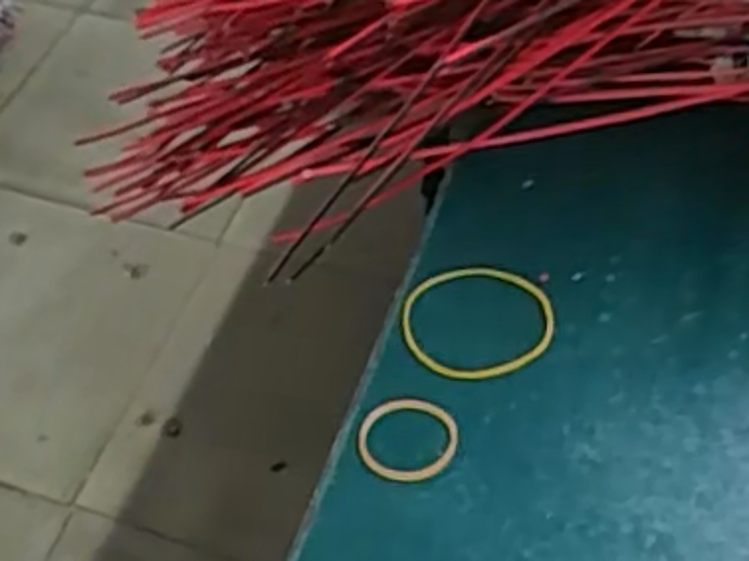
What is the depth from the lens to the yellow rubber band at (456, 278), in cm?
37.6
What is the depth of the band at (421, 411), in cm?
34.5
